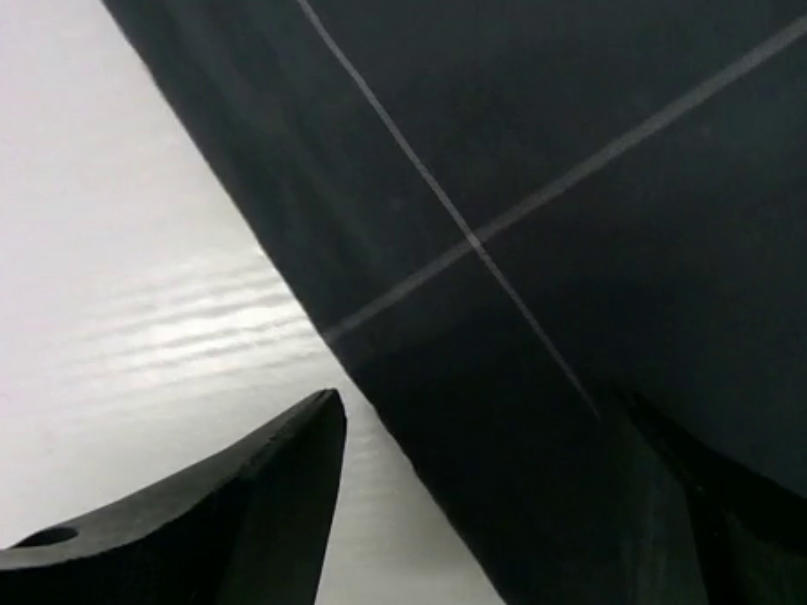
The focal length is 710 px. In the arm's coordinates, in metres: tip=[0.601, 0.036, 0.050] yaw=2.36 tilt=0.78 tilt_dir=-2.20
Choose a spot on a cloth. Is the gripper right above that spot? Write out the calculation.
Cloth: pixel (697, 143)
Where the gripper would land: (477, 395)
Error right in the picture ≈ 0.045 m
Error up in the picture ≈ 0.052 m
Picture right, in the arm's axes = (cos(yaw), sin(yaw)) = (cos(2.36), sin(2.36)) = (-0.710, 0.704)
Picture up, in the arm's axes = (-sin(yaw), cos(yaw)) = (-0.704, -0.710)
Move = error right × picture right + error up × picture up = 0.045 × (-0.710, 0.704) + 0.052 × (-0.704, -0.710) = (-0.069, -0.005) m
Target = tip + move = (0.601, 0.036) + (-0.069, -0.005) = (0.532, 0.031) m
Length of the move = √((-0.069)² + (-0.005)²) = 0.069 m
Lined up (within 0.02 m)? 0.069 ≥ 0.02, so no
